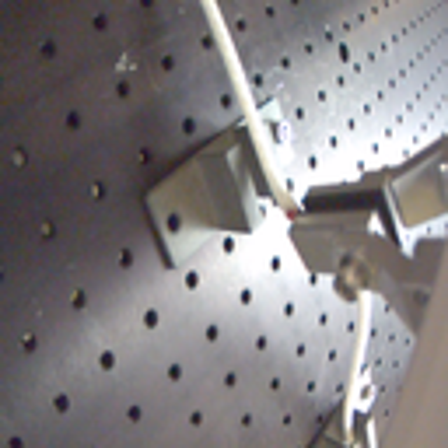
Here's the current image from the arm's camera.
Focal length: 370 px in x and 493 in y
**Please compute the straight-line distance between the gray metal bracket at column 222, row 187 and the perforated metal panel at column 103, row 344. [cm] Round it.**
7

